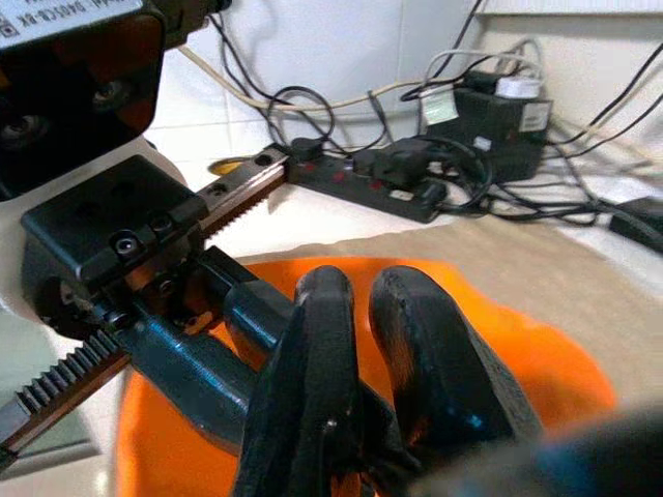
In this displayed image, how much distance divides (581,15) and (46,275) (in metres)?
0.63

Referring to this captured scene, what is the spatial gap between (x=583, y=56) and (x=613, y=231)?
0.783 ft

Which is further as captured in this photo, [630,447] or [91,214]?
[91,214]

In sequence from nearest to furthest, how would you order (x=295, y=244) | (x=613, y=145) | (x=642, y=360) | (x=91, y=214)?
(x=91, y=214) → (x=642, y=360) → (x=295, y=244) → (x=613, y=145)

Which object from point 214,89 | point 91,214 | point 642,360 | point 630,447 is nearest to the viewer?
point 630,447

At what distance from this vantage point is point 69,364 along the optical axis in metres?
0.12

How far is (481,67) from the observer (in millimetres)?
613

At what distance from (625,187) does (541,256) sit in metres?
0.17

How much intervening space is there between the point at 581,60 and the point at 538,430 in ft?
1.99

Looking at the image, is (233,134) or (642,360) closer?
(642,360)

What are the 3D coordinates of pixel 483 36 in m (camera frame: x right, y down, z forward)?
(0.262, -0.348, 0.692)

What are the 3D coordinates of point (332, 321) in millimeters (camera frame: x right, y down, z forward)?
(1, 14, 74)

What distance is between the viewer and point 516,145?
539 millimetres

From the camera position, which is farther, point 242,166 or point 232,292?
point 242,166

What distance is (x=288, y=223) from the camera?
1.542 feet

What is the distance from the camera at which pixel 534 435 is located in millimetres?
59

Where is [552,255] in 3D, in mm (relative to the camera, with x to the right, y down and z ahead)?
(218, 11, 398)

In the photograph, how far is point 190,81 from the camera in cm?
60.7

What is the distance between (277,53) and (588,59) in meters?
0.42

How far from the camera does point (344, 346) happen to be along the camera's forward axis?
0.221 feet

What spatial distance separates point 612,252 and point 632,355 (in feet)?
0.53

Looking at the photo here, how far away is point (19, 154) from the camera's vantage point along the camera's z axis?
9.2 centimetres

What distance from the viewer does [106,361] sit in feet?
0.39
